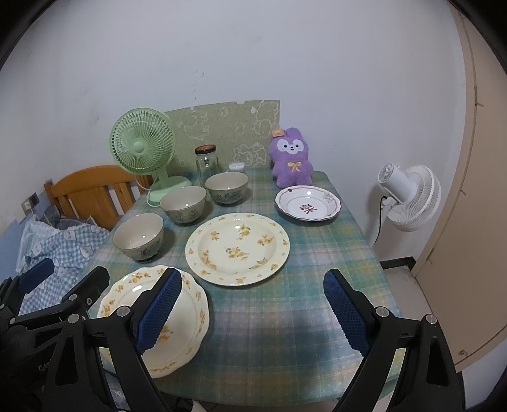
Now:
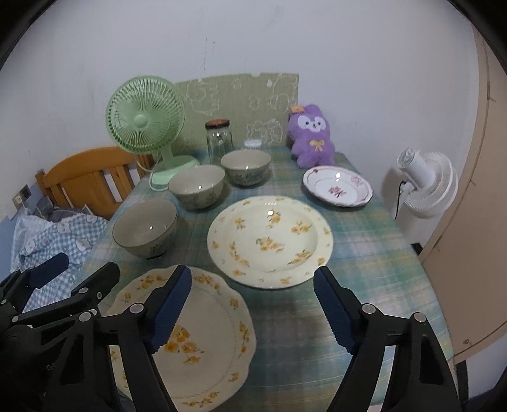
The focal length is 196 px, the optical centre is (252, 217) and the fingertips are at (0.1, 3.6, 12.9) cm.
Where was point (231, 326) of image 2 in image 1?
[194, 313]
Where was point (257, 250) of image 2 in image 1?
[226, 257]
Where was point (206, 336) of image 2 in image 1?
[175, 320]
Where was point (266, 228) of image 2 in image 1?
[236, 240]
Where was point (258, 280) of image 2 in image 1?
[219, 278]
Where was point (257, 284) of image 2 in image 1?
[218, 281]
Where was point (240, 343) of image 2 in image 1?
[198, 325]
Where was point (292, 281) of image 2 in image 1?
[246, 281]
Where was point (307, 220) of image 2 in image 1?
[270, 233]
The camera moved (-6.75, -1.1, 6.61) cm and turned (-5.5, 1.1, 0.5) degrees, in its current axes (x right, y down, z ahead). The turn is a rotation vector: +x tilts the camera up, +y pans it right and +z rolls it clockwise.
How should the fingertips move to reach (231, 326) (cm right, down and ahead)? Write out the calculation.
In image 1: (194, 313)
Lens distortion: too large to triangulate
Depth ≈ 21.5 cm
Right of the camera ≈ -2.5 cm
Down from the camera ≈ 13.6 cm
Offset = (right, down, depth) - fingertips = (-2.5, 13.6, 21.5) - (0.1, 3.6, 12.9) = (-2.6, 10.0, 8.6) cm
Between the fingers? no
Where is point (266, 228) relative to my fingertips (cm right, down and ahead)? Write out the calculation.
In image 1: (236, 240)
Lens distortion: small
With the camera's turn undone = (236, 240) rotated by (5.5, -1.1, -0.5) degrees = (232, 221)
Disparity in x = 232 - 266 = -34 px
Pixels from centre = 232 - 252 = -20 px
Depth = (focal length · move right - pixels from centre · move ahead) / disparity = (196 · (-6.75) - (-20) · 6.61) / (-34) = (-1323 - (-132.2)) / (-34) = -1190.8 / (-34) = 35.0 cm
Right of the camera ≈ 2.6 cm
Down from the camera ≈ 2.1 cm
Offset = (right, down, depth) - fingertips = (2.6, 2.1, 35.0) - (0.1, 3.6, 12.9) = (2.5, -1.5, 22.1) cm
Between the fingers? no
